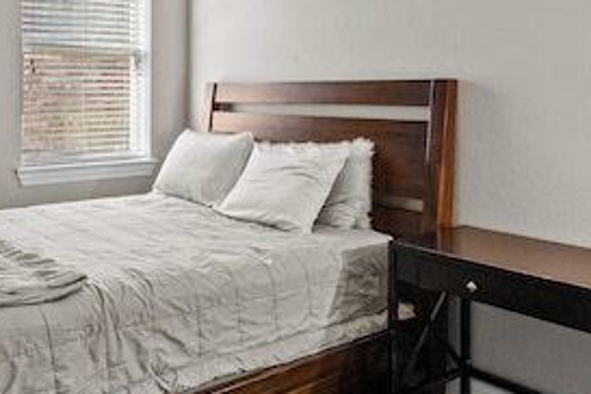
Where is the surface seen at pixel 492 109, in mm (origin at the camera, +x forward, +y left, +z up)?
(2771, -742, 352)

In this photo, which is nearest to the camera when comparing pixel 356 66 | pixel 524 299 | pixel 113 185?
pixel 524 299

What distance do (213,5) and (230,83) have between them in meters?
0.51

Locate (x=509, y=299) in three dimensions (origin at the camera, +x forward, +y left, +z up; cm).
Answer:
(223, -62, -29)

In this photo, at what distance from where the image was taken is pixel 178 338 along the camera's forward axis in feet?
6.85

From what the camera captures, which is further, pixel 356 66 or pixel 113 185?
pixel 113 185

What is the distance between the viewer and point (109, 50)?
382 cm

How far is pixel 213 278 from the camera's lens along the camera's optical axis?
2211mm

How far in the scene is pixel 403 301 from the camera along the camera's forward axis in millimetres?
2760

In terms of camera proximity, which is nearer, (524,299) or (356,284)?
(524,299)

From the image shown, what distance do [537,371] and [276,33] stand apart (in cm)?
196

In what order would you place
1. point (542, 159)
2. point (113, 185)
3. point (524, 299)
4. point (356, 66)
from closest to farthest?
point (524, 299) → point (542, 159) → point (356, 66) → point (113, 185)

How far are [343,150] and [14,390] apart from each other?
1.73 metres

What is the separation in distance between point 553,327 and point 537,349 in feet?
0.36

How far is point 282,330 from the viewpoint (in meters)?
2.40

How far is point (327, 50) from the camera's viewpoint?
334 cm

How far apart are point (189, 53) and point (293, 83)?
995mm

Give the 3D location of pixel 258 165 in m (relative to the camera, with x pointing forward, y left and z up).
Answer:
(3.08, 0.18, 0.15)

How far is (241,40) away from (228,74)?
0.23m

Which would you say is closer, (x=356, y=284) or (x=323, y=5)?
(x=356, y=284)

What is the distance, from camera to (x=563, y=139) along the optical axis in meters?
2.59

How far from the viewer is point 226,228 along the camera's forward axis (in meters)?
2.80

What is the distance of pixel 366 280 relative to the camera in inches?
106
